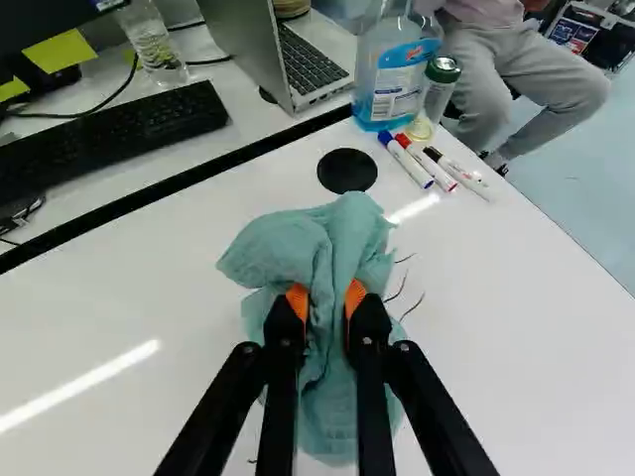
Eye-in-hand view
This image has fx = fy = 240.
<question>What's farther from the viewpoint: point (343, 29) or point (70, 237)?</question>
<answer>point (343, 29)</answer>
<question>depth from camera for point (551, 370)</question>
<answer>about 24.2 centimeters</answer>
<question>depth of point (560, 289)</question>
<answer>about 27.7 centimeters</answer>
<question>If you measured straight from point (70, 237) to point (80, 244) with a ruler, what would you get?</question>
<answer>about 2.9 centimeters</answer>
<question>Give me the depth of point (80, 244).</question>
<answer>about 30.4 centimeters</answer>
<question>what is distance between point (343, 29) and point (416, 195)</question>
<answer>about 42.6 centimeters</answer>
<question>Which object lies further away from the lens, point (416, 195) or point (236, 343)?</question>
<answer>point (416, 195)</answer>
